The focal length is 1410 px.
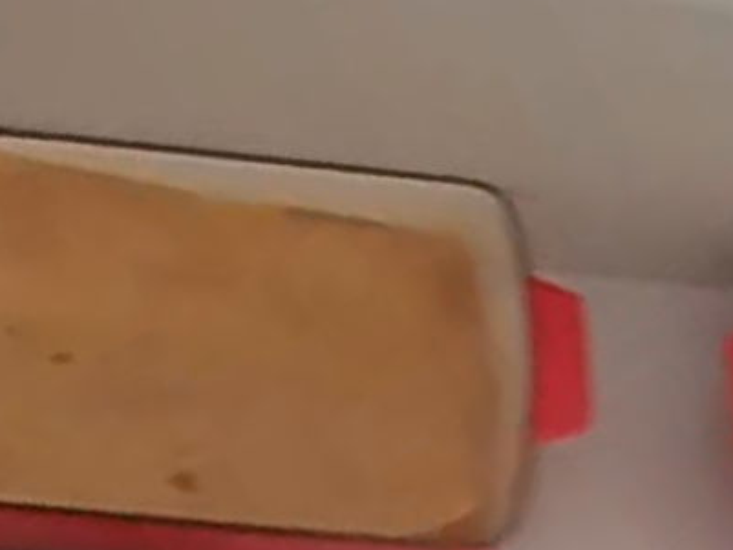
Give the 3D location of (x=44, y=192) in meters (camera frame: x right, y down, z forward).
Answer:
(-0.177, -0.046, 0.778)

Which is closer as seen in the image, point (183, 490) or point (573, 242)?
point (183, 490)

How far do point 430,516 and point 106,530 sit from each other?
14.3 cm

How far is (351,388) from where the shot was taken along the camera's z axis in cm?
72.3

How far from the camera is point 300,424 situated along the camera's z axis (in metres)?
0.713

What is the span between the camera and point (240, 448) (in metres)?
0.712

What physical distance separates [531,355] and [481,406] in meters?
0.036

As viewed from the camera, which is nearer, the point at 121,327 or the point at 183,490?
the point at 183,490

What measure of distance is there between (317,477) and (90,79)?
0.921ft

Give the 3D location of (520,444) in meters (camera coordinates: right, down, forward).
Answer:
(0.073, 0.080, 0.670)

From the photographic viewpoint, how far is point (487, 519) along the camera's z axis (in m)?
0.623

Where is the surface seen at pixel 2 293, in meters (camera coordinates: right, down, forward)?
(-0.194, 0.010, 0.757)

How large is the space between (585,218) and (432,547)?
10.04 inches

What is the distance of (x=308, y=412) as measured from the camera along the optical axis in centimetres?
71.9

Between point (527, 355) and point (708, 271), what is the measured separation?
14.9 centimetres

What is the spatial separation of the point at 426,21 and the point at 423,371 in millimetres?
193

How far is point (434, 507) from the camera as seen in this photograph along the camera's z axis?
64.5cm

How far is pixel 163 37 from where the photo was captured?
0.798 m

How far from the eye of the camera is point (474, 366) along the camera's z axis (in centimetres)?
71.1

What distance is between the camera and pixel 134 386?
0.738 m
